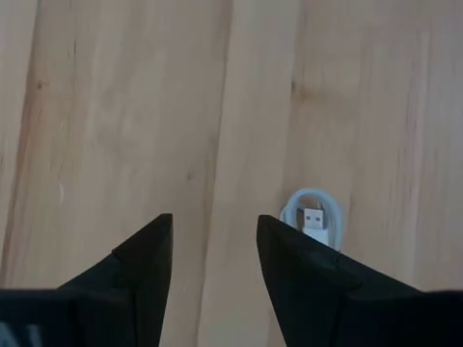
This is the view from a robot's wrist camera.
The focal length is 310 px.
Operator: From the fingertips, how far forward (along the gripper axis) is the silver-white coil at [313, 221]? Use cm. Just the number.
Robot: 8.5
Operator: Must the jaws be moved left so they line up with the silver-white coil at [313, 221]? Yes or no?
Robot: No.
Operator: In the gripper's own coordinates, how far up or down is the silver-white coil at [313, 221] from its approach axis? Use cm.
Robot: 4.1 down
